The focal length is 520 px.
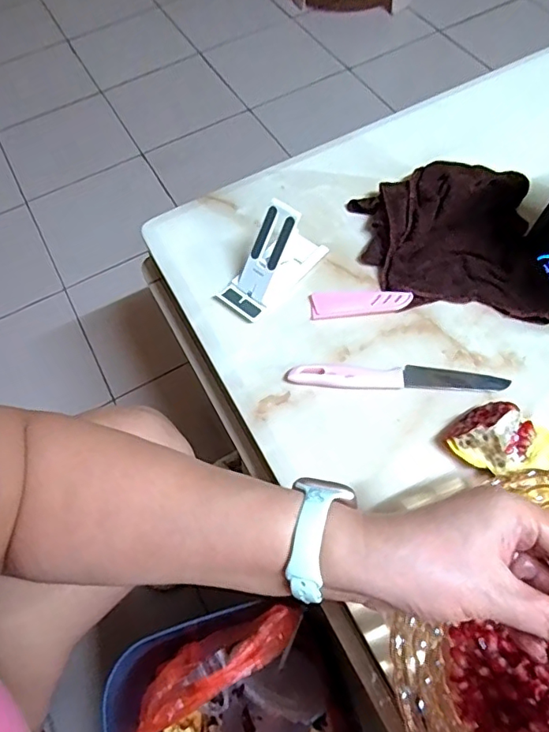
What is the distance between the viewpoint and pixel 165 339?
1011mm

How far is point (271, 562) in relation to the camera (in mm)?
281

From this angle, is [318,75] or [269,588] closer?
[269,588]

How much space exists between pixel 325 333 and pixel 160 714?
0.360 m

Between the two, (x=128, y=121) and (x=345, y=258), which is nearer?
(x=345, y=258)

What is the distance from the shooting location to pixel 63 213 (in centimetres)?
136.3

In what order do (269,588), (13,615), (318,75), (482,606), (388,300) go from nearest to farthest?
(482,606), (269,588), (13,615), (388,300), (318,75)

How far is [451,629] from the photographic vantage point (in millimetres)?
363

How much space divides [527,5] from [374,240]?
1.414 m

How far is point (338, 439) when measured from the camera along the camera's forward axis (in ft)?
1.488

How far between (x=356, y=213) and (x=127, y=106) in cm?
114.3

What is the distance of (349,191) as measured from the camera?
0.589 meters

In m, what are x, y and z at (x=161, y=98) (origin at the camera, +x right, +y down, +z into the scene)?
(-0.310, -0.732, 1.431)

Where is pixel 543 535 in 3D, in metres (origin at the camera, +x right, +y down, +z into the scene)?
(0.144, 0.090, 0.279)

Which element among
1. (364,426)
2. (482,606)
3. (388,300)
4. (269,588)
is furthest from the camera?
(388,300)

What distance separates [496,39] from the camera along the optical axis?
147.6 centimetres

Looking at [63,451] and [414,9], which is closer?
[63,451]

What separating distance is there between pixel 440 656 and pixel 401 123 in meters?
0.565

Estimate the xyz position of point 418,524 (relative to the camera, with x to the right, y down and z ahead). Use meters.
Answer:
(0.076, 0.083, 0.274)

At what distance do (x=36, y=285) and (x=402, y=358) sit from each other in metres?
1.120

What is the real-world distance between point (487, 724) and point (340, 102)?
1.470 meters

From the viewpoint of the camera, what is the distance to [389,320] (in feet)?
1.659

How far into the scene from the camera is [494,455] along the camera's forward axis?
417 millimetres
